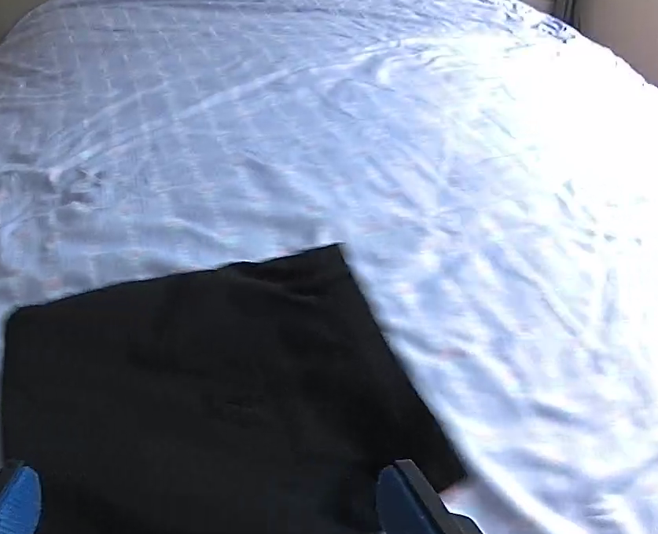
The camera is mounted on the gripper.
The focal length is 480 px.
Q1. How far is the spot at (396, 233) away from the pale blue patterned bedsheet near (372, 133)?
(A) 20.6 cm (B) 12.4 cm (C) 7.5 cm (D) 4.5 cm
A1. (A)

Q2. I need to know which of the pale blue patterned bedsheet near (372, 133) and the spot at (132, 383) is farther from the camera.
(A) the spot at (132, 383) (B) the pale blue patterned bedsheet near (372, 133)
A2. (B)

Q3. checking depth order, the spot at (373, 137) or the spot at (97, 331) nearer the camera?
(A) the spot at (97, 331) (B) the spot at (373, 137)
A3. (A)

